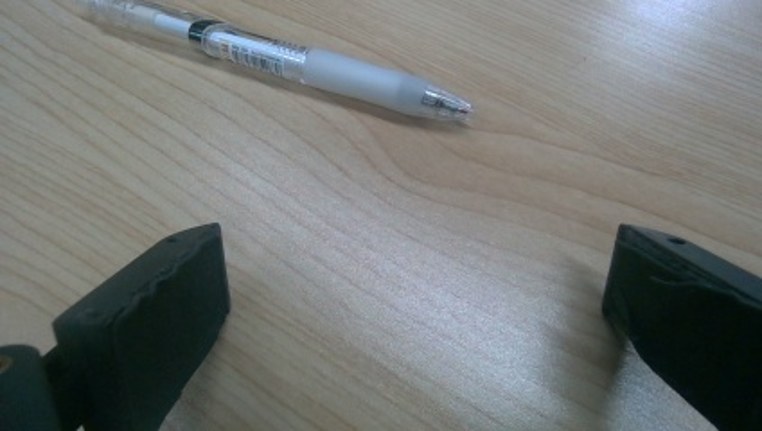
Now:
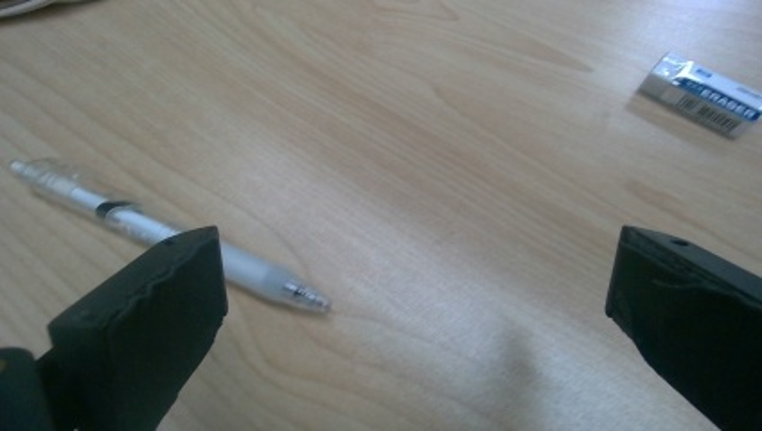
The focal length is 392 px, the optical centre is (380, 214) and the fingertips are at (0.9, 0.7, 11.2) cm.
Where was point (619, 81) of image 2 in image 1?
out of view
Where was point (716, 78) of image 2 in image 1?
out of view
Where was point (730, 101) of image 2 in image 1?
out of view
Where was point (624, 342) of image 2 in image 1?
out of view
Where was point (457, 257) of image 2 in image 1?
[596, 80]
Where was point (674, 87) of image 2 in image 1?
out of view
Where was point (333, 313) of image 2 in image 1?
[472, 129]
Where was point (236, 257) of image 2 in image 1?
[363, 69]
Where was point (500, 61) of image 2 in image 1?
out of view
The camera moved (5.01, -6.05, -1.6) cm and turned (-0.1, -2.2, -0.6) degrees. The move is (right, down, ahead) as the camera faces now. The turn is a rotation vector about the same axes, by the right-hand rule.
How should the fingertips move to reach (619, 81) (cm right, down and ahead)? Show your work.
Match in image 1: out of view, so can't triangulate
Depth by eye ≈ 18.1 cm
Right of the camera ≈ 11.2 cm
Down from the camera ≈ -6.2 cm
From the fingertips = (right, down, depth) - fingertips = (11.2, -6.2, 18.1) - (0.9, 0.7, 11.2) = (10.3, -6.9, 6.9) cm
Would the fingertips close on that exact spot? no
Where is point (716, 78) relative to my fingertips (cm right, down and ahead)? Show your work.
Match in image 1: out of view, so can't triangulate
Depth by eye ≈ 16.4 cm
Right of the camera ≈ 14.2 cm
Down from the camera ≈ -5.8 cm
From the fingertips = (right, down, depth) - fingertips = (14.2, -5.8, 16.4) - (0.9, 0.7, 11.2) = (13.3, -6.5, 5.2) cm
Would the fingertips close on that exact spot? no
